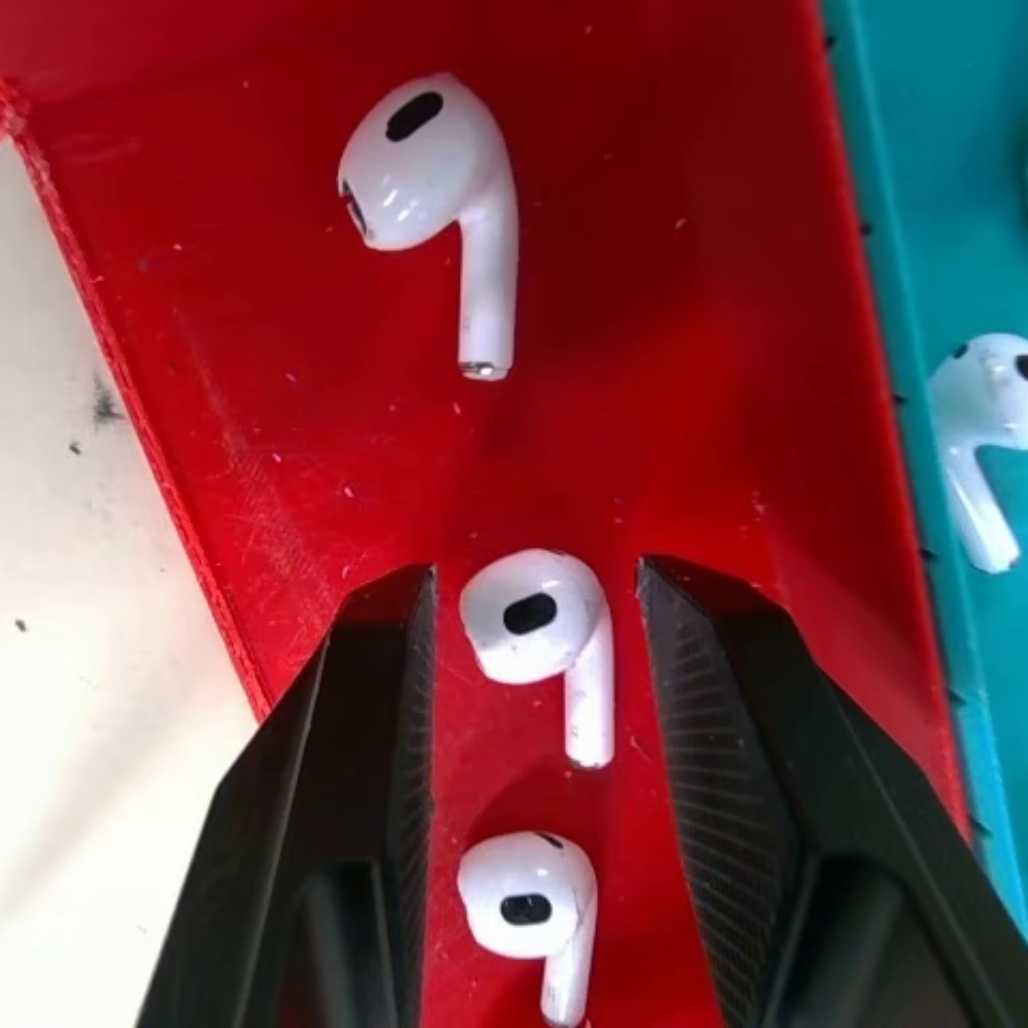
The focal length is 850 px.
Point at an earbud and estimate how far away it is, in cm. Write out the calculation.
Position in the image: (425, 161)
Opposite edges: (388, 98), (513, 349)
Size in pixels = √((513 − 388)² + (349 − 98)²) = 280 px
Physical size ≈ 3.2 cm
Distance = focal length × physical size / size in pixels = 850 × 3.2 / 280 = 9.7 cm
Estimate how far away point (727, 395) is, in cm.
11.3
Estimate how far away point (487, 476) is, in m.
0.114
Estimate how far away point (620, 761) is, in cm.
12.6
